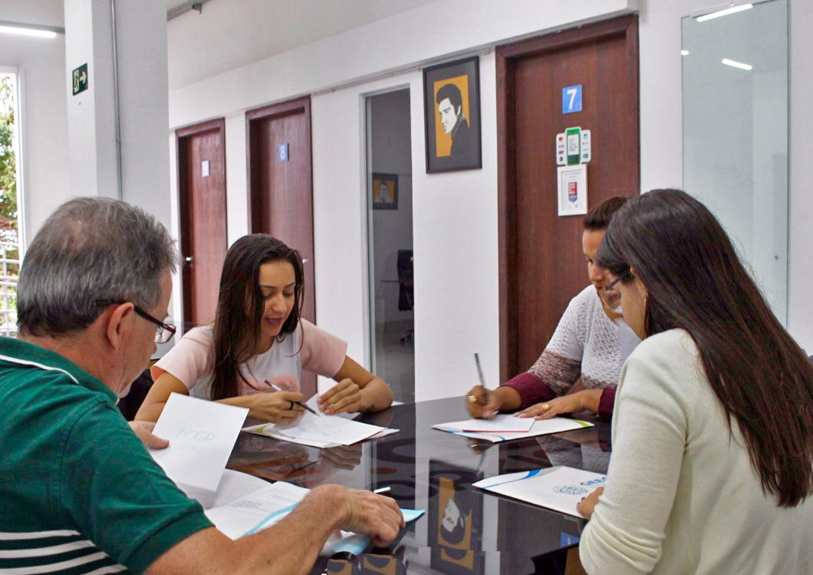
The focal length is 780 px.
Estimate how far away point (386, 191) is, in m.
4.965
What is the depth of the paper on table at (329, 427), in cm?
199.7
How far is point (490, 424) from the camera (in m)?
2.041
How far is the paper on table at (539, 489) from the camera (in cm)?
147.6
